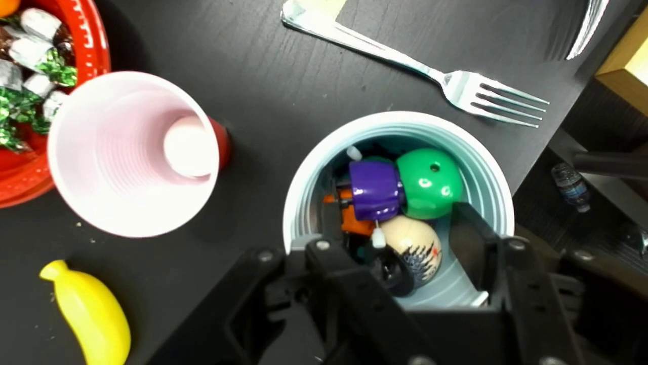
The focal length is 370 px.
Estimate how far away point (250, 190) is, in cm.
27.7
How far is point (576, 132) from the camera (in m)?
0.99
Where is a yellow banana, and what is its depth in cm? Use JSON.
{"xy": [94, 317], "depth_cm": 26.2}
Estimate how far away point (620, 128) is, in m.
0.99
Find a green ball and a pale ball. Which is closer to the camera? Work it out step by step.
Green ball: pixel (430, 183), depth ≈ 16.1 cm
Pale ball: pixel (189, 147), depth ≈ 25.5 cm
Depths: 16.1 < 25.5
Answer: green ball
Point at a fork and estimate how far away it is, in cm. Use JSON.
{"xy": [385, 49], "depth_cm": 26.2}
